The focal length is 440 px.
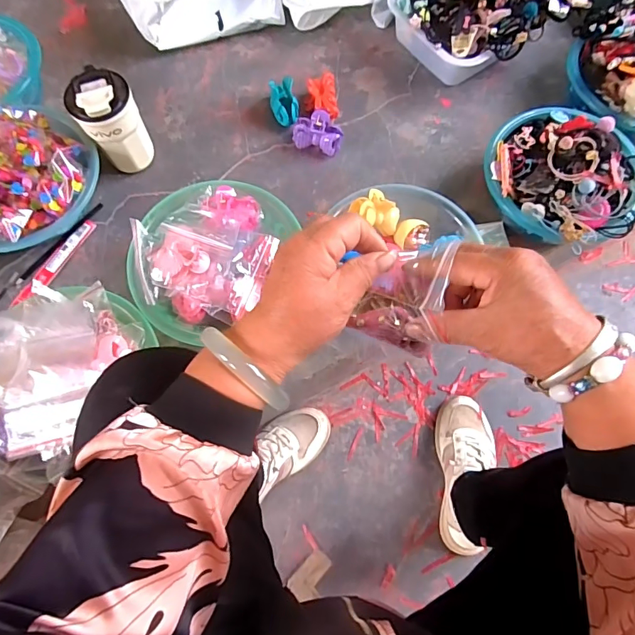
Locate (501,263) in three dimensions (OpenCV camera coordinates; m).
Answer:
(0.113, -0.033, 0.270)

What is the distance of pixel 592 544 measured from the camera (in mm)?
269

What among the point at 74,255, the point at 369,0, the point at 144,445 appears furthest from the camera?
the point at 369,0

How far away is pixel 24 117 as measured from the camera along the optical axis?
2.067 ft

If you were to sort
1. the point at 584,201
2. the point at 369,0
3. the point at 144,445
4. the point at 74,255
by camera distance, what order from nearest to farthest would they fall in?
the point at 144,445 → the point at 584,201 → the point at 74,255 → the point at 369,0

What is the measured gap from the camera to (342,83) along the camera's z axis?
78.3 cm

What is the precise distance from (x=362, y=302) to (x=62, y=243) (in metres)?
0.56

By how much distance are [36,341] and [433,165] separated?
64.0 cm

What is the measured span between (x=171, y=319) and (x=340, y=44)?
0.61 meters

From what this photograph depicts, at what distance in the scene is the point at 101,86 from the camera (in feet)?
1.98

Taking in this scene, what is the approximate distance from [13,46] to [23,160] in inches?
10.03

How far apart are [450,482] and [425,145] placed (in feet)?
1.84

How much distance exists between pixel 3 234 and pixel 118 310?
206mm

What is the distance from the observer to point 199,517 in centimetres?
26.3

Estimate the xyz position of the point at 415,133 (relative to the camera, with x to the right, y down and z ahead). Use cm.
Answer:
(16.9, -31.8, 75.6)

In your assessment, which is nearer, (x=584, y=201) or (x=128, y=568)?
(x=128, y=568)

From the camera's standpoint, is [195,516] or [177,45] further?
[177,45]

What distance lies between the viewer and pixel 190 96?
2.526ft

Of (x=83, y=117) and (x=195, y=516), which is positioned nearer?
(x=195, y=516)

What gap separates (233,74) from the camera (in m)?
0.78

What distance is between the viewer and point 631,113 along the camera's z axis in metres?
0.66

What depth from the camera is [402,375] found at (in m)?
0.81

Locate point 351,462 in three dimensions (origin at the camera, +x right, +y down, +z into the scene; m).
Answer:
(0.060, 0.253, 0.765)
